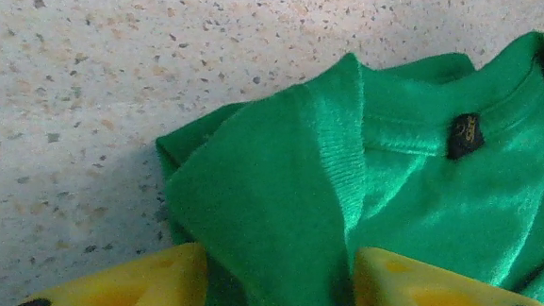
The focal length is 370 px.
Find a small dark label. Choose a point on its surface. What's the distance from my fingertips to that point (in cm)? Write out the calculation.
Where the fingertips would meet: pixel (279, 265), depth ≈ 9.3 cm
Small dark label: pixel (464, 135), depth ≈ 14.4 cm
Forward = object depth - fingertip depth = 14.4 - 9.3 = 5.1 cm
Right of the fingertips ≈ 7.4 cm
Down from the fingertips ≈ -3.2 cm
Distance = √(forward² + right² + down²) = √(5.1² + 7.4² + (-3.2)²) = 9.5 cm
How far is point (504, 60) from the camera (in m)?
0.170
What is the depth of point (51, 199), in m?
0.101
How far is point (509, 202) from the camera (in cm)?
14.2
